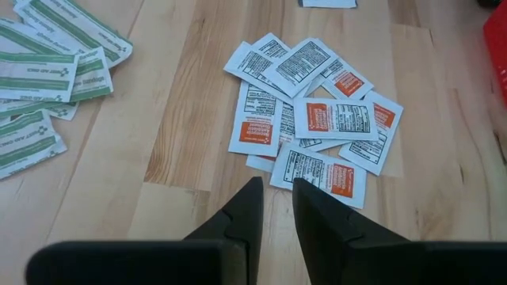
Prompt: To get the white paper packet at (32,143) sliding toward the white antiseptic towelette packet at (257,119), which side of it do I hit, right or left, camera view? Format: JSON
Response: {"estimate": "left"}

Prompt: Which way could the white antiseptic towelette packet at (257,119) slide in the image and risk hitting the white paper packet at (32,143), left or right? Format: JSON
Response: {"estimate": "left"}

